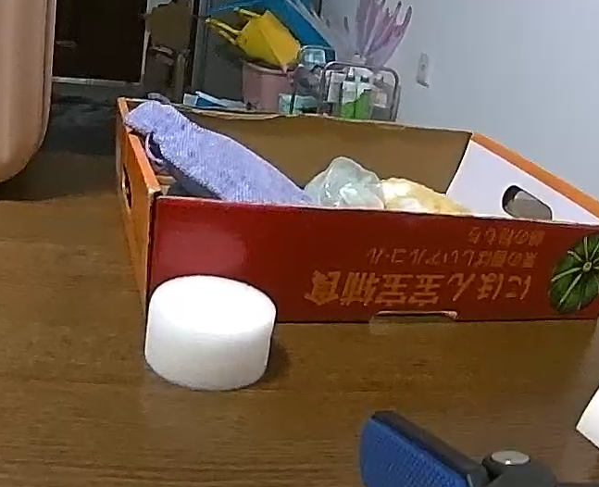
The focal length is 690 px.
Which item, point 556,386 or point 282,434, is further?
point 556,386

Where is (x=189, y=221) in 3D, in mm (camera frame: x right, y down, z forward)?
(-55, -11, 343)

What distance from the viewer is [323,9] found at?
3.00 meters

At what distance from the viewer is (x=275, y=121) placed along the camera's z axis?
1.893 feet

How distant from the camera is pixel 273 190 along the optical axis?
407 millimetres

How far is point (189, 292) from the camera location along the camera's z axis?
332 millimetres

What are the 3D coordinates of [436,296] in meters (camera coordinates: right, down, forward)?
(0.083, 0.031, 0.412)

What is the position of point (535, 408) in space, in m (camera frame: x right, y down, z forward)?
(0.130, 0.086, 0.353)

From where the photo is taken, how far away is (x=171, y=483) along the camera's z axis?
25.3cm

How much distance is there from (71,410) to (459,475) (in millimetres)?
214

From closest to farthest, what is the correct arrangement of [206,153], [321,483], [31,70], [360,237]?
[321,483], [360,237], [206,153], [31,70]

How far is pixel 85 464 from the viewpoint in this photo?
0.25 m

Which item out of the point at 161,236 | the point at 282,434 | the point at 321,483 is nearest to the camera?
the point at 321,483

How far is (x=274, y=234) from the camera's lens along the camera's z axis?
360 millimetres

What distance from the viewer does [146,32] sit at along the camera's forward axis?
451.3 cm

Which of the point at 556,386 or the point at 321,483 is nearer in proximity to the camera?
the point at 321,483

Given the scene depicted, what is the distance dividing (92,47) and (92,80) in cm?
23.8

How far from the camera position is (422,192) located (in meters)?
0.48

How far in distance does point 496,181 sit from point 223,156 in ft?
0.96

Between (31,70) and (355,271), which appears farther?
(31,70)

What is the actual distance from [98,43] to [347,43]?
8.428 feet

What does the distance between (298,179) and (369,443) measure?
0.47 meters

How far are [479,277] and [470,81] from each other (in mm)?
1413
